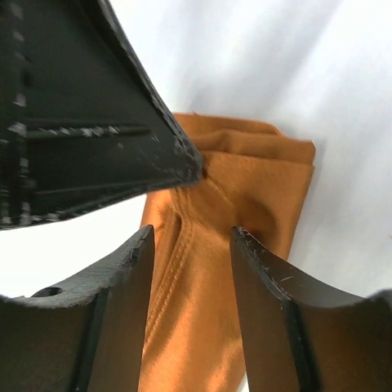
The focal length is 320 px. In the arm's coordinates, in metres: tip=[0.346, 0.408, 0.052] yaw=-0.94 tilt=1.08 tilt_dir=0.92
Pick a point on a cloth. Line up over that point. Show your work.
Cloth: at (198, 328)
Spot straight below the gripper: (197, 228)
Gap right in the picture ≈ -0.004 m
Gap up in the picture ≈ -0.051 m
Picture right, in the arm's axes = (cos(yaw), sin(yaw)) = (cos(-0.94), sin(-0.94)) = (0.590, -0.808)
Picture up, in the arm's axes = (-sin(yaw), cos(yaw)) = (0.808, 0.590)
Move = gap right * picture right + gap up * picture up = -0.004 * (0.590, -0.808) + (-0.051) * (0.808, 0.590) = (-0.044, -0.027) m
Target = tip + move = (0.346, 0.408) + (-0.044, -0.027) = (0.302, 0.381) m
Distance to move = sqrt((-0.044)^2 + (-0.027)^2) = 0.052 m
Lined up already (within 0.02 m)? 0.052 >= 0.02, so no
